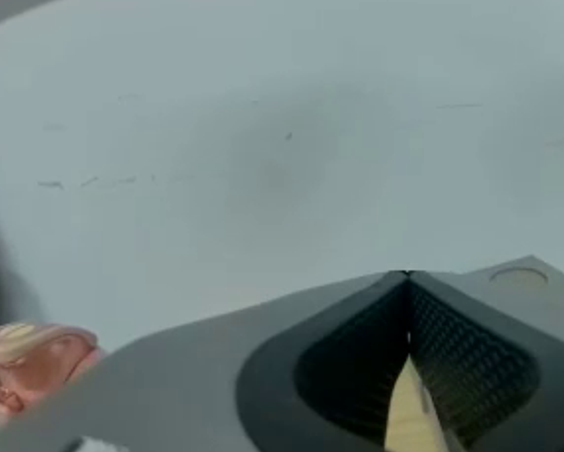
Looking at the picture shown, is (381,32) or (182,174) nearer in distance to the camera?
(381,32)

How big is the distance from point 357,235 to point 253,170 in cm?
17.9

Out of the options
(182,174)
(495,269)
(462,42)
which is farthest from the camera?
(182,174)

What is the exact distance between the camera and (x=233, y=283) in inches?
20.11

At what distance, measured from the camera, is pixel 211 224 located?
49.3 cm

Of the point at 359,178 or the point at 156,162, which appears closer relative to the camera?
the point at 359,178

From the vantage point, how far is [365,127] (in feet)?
1.301

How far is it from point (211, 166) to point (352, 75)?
248mm

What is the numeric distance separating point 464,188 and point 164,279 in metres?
0.505

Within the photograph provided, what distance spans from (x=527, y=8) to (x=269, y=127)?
0.470 meters

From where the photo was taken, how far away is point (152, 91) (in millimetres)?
466

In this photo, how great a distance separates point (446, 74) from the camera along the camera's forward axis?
344mm

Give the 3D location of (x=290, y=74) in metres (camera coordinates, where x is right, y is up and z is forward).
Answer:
(0.001, 0.214, 0.404)

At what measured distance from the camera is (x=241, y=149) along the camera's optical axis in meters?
0.450

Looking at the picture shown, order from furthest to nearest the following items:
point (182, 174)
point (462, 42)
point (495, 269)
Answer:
point (182, 174)
point (495, 269)
point (462, 42)

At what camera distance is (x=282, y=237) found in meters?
0.470

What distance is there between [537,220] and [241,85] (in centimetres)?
52.1

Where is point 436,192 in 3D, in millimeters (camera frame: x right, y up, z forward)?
(221, 41, 397)

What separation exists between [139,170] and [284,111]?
260 mm

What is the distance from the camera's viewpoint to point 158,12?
43.4 cm

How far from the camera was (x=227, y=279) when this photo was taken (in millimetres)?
512

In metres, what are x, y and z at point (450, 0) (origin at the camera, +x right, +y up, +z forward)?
(0.230, 0.337, 0.309)
